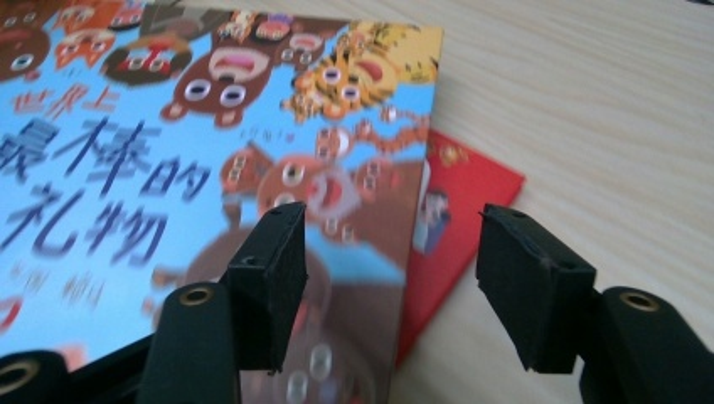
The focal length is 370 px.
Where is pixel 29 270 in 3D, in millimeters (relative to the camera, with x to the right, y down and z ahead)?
(-112, 23, 124)

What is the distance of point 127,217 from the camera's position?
0.438 feet

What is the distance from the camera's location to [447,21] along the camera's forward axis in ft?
0.790

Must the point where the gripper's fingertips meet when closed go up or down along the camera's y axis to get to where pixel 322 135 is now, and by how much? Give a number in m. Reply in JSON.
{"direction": "up", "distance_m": 0.036}

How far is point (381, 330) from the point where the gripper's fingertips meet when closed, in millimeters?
31

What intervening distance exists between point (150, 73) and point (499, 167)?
0.558ft

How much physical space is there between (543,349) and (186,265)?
4.24 inches

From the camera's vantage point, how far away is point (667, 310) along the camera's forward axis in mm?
61

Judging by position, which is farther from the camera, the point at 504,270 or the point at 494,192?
the point at 494,192

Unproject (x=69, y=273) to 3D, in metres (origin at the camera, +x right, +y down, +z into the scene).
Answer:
(-0.097, 0.024, 0.123)

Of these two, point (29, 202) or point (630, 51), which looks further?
point (630, 51)

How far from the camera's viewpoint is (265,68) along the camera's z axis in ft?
0.570

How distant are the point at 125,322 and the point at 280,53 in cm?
13.4

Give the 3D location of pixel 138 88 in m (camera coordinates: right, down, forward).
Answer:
(-0.102, -0.054, 0.170)

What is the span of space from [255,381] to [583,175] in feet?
0.544

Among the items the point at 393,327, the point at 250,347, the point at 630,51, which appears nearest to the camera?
the point at 250,347

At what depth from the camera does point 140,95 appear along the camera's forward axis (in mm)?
168

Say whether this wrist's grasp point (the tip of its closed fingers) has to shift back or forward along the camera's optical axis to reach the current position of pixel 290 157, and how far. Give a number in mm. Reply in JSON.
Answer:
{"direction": "forward", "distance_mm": 33}

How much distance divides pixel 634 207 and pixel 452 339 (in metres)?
0.104

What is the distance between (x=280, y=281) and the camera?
72mm

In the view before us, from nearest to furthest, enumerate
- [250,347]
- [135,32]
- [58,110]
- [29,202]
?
1. [250,347]
2. [29,202]
3. [58,110]
4. [135,32]

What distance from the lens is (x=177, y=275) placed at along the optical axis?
12.1 cm

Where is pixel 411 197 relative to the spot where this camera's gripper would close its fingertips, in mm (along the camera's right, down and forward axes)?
(12, -10, 22)

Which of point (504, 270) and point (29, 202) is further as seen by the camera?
point (29, 202)

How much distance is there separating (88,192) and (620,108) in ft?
0.833

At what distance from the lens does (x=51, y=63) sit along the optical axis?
18.2cm

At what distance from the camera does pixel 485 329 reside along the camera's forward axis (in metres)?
0.139
